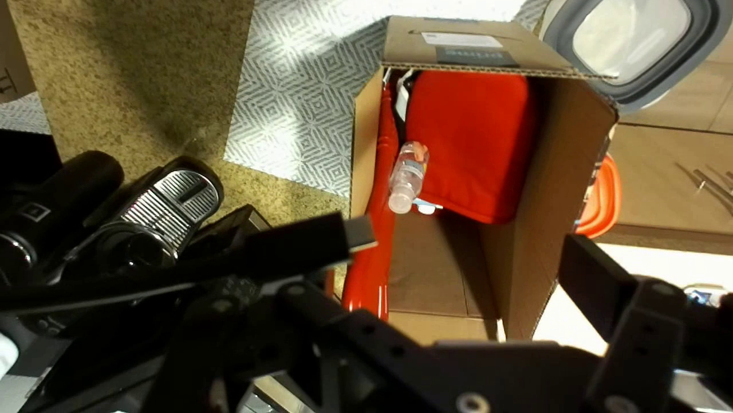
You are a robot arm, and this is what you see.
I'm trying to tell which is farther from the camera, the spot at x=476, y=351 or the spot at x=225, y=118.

The spot at x=225, y=118 is more distant.

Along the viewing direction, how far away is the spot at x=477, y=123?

The depth is 43.7 centimeters.

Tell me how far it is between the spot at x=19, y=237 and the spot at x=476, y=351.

Around 61.1 centimeters, point to point.

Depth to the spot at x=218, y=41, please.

Roughly 58.2 centimeters.

